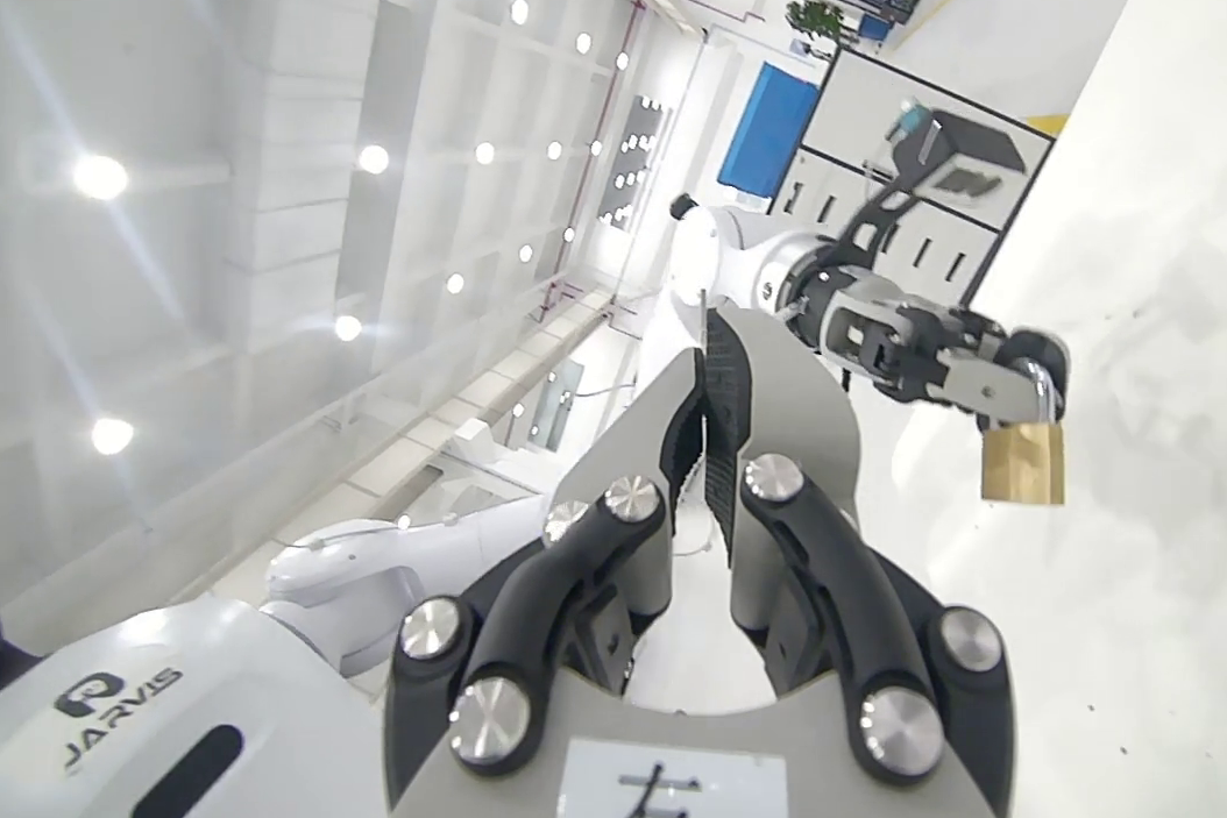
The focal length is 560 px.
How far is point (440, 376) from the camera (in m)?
5.36
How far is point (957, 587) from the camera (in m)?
0.40
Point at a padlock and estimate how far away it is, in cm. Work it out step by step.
Pixel: (1023, 461)
Opposite edges: (981, 463), (1064, 463)
Size in the image = 1064 − 981 = 83 px
Real size ≈ 3.4 cm
Depth = focal length × real size ÷ size in the image = 560 × 3.4 ÷ 83 = 22.9 cm
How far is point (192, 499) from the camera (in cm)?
345.8
